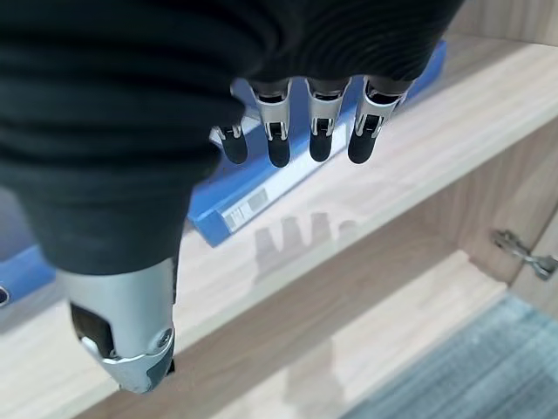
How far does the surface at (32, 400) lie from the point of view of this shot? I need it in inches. Somewhere near 7.5 in.
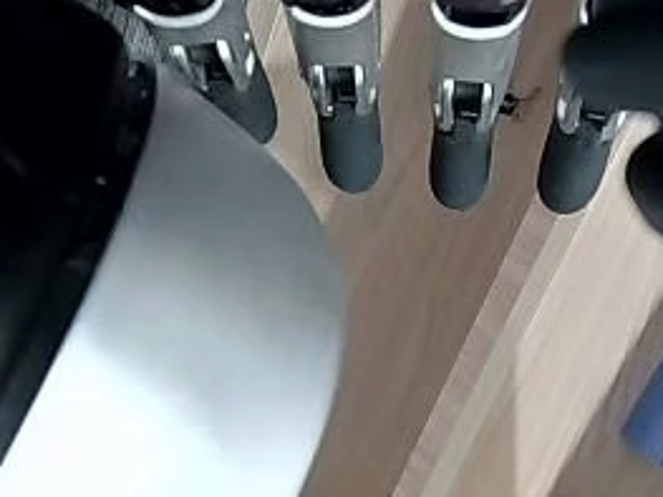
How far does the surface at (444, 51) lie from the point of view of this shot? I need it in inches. Somewhere near 6.3 in.
